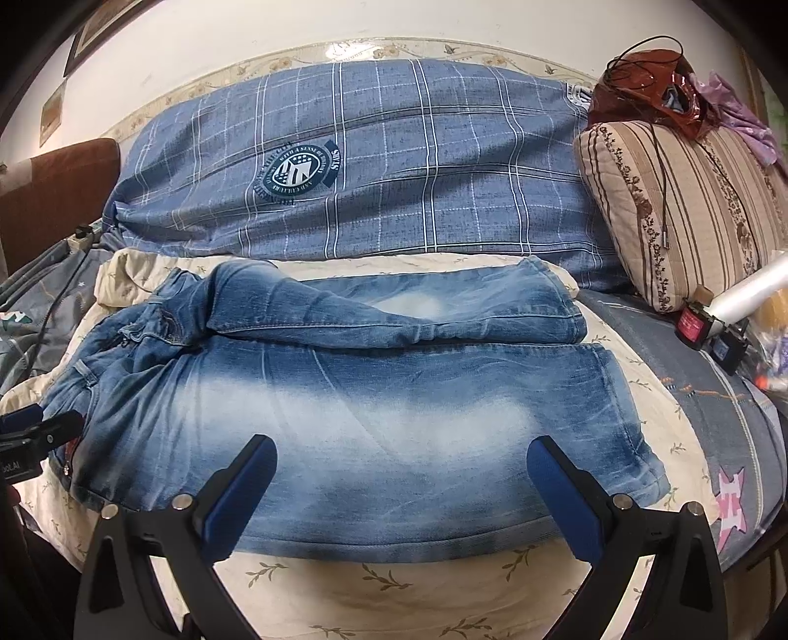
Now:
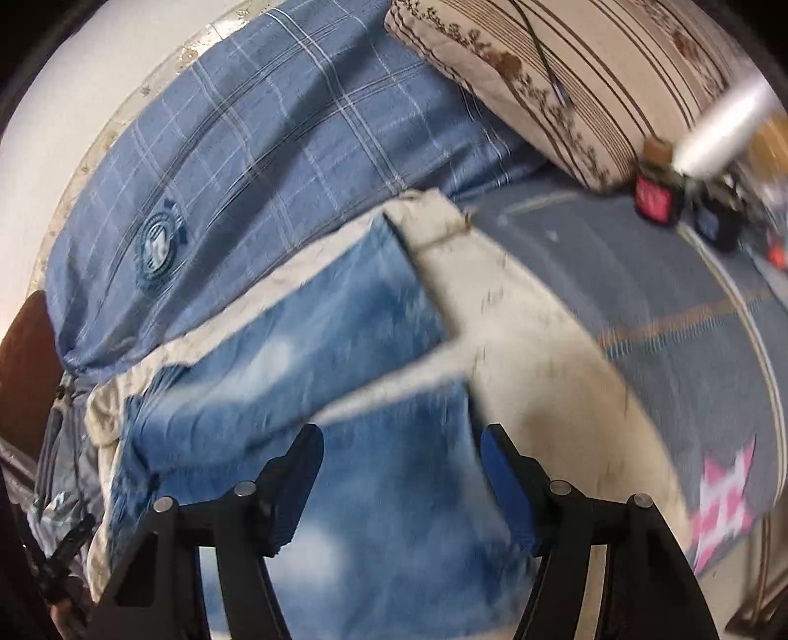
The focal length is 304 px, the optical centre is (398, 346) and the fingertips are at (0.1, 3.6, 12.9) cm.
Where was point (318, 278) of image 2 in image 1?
[467, 273]
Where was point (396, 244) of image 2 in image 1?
[553, 275]
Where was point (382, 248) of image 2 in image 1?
[544, 272]
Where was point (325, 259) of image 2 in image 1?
[468, 266]
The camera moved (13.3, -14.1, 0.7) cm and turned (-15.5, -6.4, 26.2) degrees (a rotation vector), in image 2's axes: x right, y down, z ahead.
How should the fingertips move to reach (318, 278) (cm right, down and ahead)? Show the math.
Match in image 1: (467, 273)
Lens distortion: small
With the camera's turn undone = (467, 273) rotated by (15.5, 6.4, -26.2) degrees = (447, 140)
Parallax in y = 140 - 278 = -138 px
Pixels from centre = 140 - 346 = -206 px
Depth = (focal length * move down - pixels from centre * move ahead) / parallax = (304 * (-14.1) - (-206) * 0.7) / (-138) = (-4286.4 - (-144.2)) / (-138) = -4142.2 / (-138) = 30.0 cm
Right of the camera ≈ -8.2 cm
Down from the camera ≈ -7.0 cm
From the fingertips = (right, down, depth) - fingertips = (-8.2, -7.0, 30.0) - (0.1, 3.6, 12.9) = (-8.3, -10.6, 17.1) cm
Between the fingers? no
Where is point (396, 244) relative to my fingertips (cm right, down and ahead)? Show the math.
Match in image 1: (553, 275)
Lens distortion: too large to triangulate
Estimated depth ≈ 22.7 cm
Right of the camera ≈ -0.1 cm
Down from the camera ≈ -7.9 cm
From the fingertips = (right, down, depth) - fingertips = (-0.1, -7.9, 22.7) - (0.1, 3.6, 12.9) = (-0.2, -11.5, 9.8) cm
Between the fingers? no
